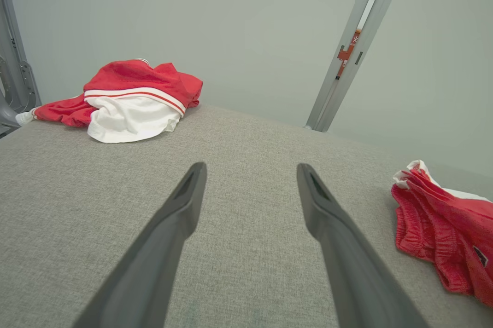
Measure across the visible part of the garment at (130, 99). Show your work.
Real size ≈ 25.1 cm
Edge pixels: (29, 111), (200, 92)
Size in the image = sqrt((200 - 29)^2 + (111 - 92)^2) = 172 px
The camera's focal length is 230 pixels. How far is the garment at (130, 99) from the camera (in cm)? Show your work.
Distance = focal length * real size / size in the image = 230 * 25.1 / 172 = 33.6 cm
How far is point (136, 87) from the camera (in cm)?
32.5
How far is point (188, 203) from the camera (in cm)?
8.1
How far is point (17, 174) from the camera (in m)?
0.22
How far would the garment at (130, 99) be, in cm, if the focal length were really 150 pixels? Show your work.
Distance = focal length * real size / size in the image = 150 * 25.1 / 172 = 21.9 cm
